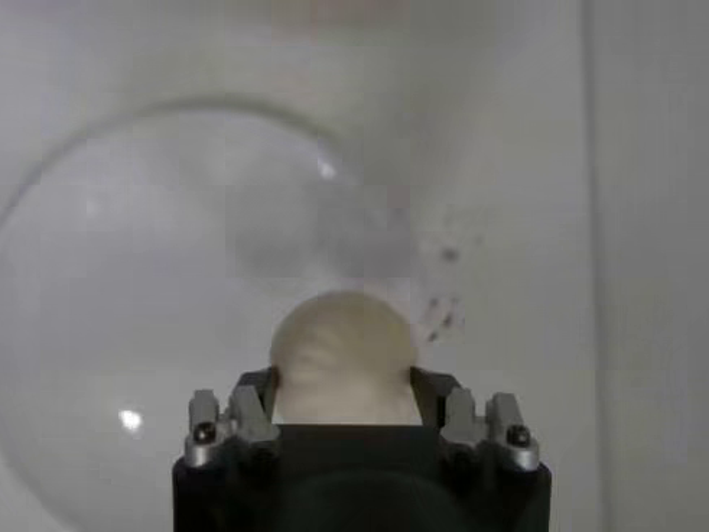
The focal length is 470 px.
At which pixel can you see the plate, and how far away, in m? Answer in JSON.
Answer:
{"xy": [114, 318], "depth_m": 0.329}

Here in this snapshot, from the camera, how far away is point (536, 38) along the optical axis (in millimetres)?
454

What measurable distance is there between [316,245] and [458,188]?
0.460 feet

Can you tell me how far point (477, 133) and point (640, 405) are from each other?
27.6cm

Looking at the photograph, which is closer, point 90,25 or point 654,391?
point 90,25

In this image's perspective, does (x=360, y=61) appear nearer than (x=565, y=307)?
Yes

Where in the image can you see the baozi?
(342, 357)

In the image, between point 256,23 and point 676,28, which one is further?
point 676,28

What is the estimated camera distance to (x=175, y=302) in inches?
13.49

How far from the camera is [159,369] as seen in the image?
1.102 ft

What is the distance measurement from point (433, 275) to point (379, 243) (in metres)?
0.064

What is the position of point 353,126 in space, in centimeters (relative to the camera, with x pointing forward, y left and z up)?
(39.8, 0.2, 11.7)

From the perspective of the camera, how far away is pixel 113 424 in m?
0.321

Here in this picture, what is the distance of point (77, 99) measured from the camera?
13.30 inches

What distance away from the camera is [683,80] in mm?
430

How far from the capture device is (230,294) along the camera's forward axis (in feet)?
1.166

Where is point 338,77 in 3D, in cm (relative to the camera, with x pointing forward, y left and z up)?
(39.7, 1.4, 15.8)

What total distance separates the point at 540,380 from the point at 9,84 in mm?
490

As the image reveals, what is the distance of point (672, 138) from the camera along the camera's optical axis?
16.76 inches
